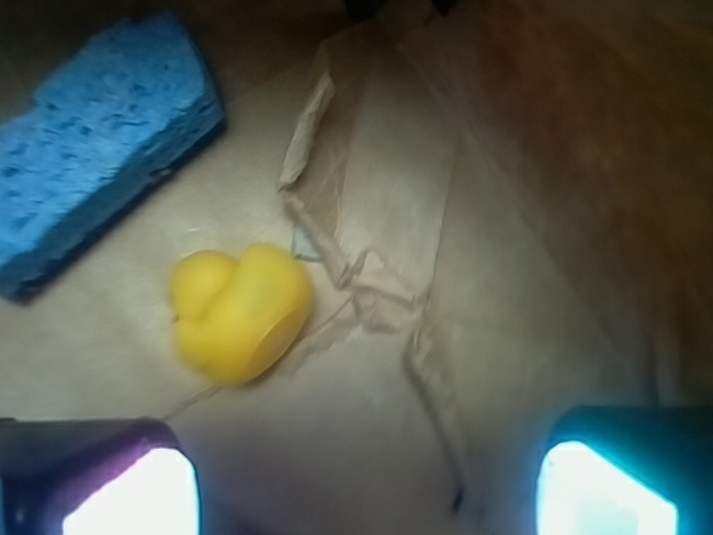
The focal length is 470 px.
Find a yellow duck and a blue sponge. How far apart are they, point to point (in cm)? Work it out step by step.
Yellow duck: at (242, 312), depth ≈ 9.4 cm
Blue sponge: at (132, 104), depth ≈ 9.8 cm
Gap in the image plane ≈ 5.1 cm
Depth gap = 9.8 - 9.4 = 0.4 cm
Straight-line distance = √(gap in the image plane² + depth gap²) = √(5.1² + 0.4²) = 5.1 cm
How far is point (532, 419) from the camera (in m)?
0.122
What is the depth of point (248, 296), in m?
0.095
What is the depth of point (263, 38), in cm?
12.3
